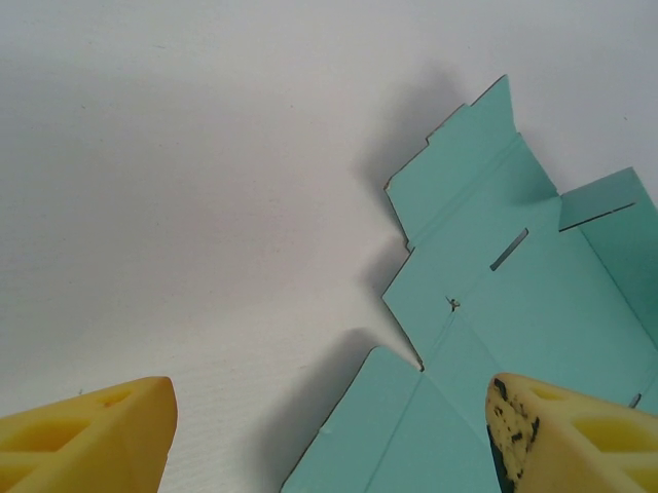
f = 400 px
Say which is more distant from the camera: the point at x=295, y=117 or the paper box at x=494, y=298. The paper box at x=494, y=298.
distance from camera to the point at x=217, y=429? 5.9 inches.
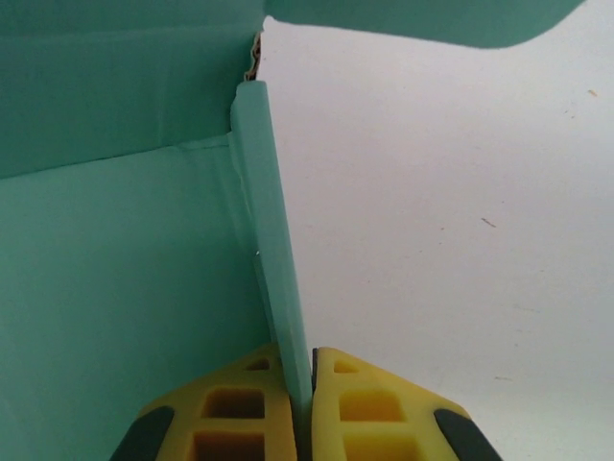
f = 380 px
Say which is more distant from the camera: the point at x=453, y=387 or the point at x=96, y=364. The point at x=453, y=387.
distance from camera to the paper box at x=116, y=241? 5.4 inches.
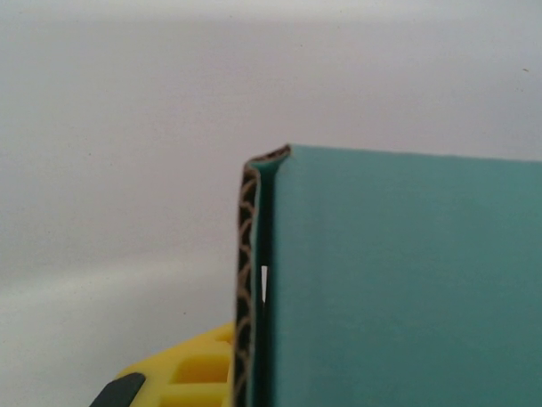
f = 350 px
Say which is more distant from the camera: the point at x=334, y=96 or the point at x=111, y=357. The point at x=334, y=96.
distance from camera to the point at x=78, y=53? 7.3 inches.
